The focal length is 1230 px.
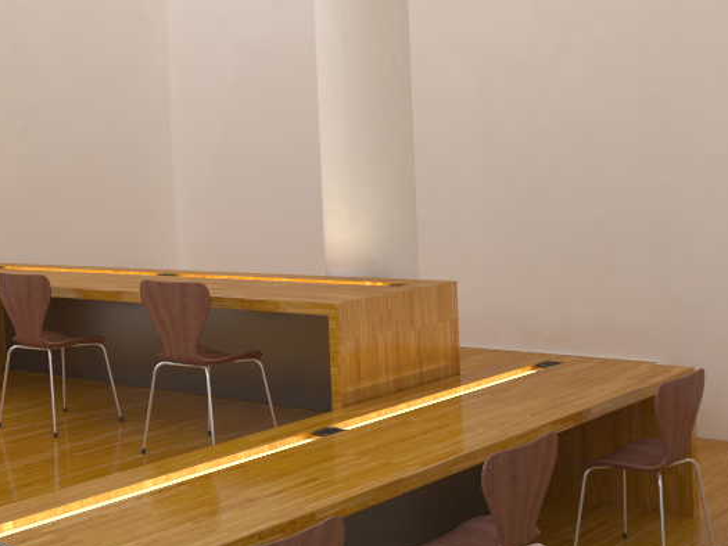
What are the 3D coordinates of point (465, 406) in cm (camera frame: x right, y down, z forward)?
(36, 47, 443)

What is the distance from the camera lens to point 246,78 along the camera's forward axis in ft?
26.7

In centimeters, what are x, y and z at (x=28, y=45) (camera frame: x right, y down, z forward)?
(-213, -145, 770)

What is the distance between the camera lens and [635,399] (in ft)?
15.2

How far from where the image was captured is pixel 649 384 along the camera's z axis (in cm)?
470

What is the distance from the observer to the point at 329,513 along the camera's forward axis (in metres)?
3.27

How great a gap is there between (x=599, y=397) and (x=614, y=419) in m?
0.76

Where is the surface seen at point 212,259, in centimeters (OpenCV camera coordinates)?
(-105, -9, 851)

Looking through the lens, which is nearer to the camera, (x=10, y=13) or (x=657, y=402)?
(x=657, y=402)

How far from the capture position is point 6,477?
4611 millimetres

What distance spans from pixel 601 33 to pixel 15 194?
3.73 meters

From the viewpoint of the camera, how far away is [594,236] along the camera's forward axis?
6.63 metres

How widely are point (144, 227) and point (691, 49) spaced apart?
13.2ft

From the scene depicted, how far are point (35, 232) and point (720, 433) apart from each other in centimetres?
430

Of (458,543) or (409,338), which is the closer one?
(458,543)

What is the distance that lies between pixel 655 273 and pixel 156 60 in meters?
3.93

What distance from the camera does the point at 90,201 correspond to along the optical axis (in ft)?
26.7

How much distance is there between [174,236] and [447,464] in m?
5.34

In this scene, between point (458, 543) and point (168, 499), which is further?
point (458, 543)

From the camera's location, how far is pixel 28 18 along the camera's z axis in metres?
7.69

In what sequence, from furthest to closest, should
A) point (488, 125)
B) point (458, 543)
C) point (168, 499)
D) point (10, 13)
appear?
1. point (10, 13)
2. point (488, 125)
3. point (458, 543)
4. point (168, 499)

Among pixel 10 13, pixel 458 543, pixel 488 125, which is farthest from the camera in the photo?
pixel 10 13

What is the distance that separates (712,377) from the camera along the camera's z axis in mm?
6299
